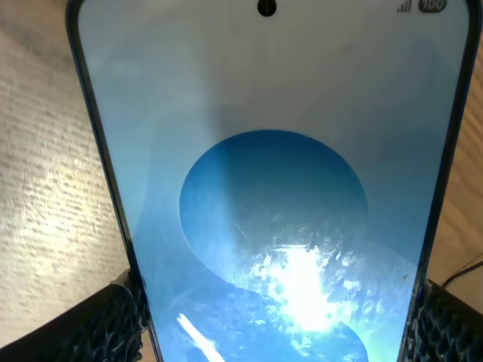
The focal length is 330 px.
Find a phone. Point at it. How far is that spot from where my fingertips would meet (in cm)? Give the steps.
Where the fingertips would meet: pixel (278, 296), depth: about 9.5 cm
Phone: pixel (275, 105), depth: about 6.7 cm
Ahead = object depth - fingertip depth = 6.7 - 9.5 = -2.8 cm
Right of the fingertips: about 0.0 cm
Down from the fingertips: about -4.9 cm
Distance = sqrt(ahead^2 + right^2 + down^2) = sqrt((-2.8)^2 + 0.0^2 + (-4.9)^2) = 5.6 cm
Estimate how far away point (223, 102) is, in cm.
6.7
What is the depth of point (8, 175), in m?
0.13
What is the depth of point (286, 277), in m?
0.08
